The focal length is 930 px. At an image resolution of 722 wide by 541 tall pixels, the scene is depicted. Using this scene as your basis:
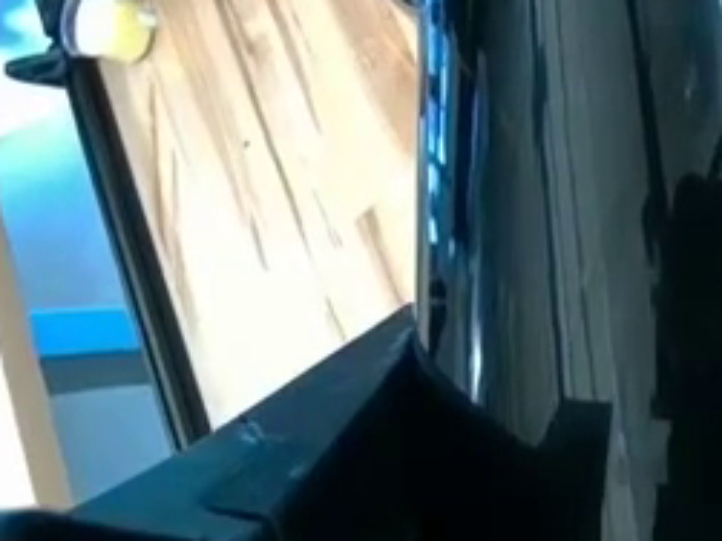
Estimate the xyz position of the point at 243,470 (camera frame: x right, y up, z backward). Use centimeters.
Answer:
(-0.8, -1.5, -7.3)

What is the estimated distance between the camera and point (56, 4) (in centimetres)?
78.1

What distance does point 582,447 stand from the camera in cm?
7.3

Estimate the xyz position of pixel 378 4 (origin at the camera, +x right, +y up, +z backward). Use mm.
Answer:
(11, 157, -555)

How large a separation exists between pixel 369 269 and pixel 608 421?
49.1cm

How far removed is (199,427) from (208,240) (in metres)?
0.126

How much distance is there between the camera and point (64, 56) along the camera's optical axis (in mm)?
775

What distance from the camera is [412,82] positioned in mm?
535

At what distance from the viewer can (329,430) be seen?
7.9 cm

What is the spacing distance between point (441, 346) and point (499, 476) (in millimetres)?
13

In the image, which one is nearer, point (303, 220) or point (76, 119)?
point (303, 220)

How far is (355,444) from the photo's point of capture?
79mm

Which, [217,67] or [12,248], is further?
[12,248]

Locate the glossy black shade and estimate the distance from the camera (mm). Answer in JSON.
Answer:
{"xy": [714, 168], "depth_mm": 68}

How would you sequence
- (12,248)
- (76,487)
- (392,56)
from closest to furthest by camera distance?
1. (392,56)
2. (76,487)
3. (12,248)

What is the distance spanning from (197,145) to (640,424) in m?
0.640

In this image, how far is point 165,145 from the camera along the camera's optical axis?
28.31 inches

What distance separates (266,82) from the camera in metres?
0.633
